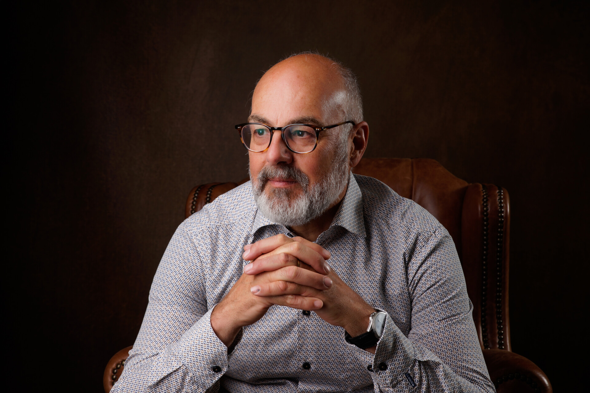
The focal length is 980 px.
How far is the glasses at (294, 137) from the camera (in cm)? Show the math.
Edges: (234, 126), (355, 123)
True size: about 18.2 cm
Size in pixels = sqrt((355 - 234)^2 + (126 - 123)^2) = 121 px
Distance from the camera = focal length * true size / size in pixels = 980 * 18.2 / 121 = 147.4 cm
